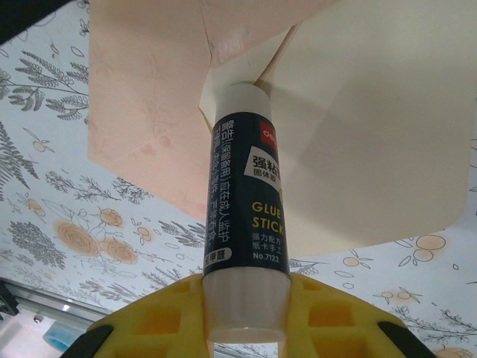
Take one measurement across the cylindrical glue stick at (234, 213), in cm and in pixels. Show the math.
Real span ≈ 2.4 cm
Opposite edges: (207, 213), (283, 213)
Apparent span = 283 − 207 = 76 px
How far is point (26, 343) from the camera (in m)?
0.459
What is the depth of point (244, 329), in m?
0.070
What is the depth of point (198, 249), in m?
0.203
